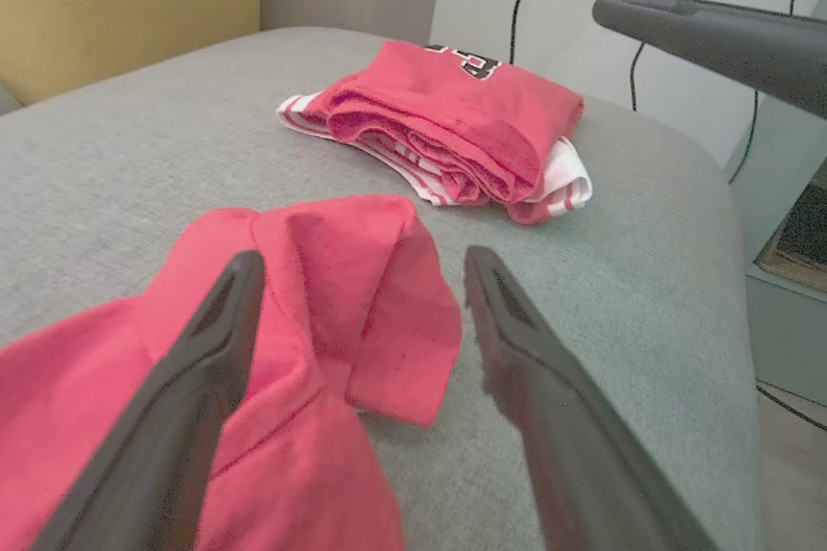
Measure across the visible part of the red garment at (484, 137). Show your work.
True span ≈ 16.3 cm
Opposite edges: (319, 92), (581, 164)
Span in pixels = √((581 − 319)² + (164 − 92)²) = 272 px
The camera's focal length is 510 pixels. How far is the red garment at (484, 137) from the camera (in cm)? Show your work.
Distance = focal length × true span ÷ span in pixels = 510 × 16.3 ÷ 272 = 30.6 cm
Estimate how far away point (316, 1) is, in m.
0.687
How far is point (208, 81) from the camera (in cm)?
42.5
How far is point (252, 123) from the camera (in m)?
0.356
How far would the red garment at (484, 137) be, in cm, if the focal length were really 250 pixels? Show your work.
Distance = focal length × true span ÷ span in pixels = 250 × 16.3 ÷ 272 = 15.0 cm
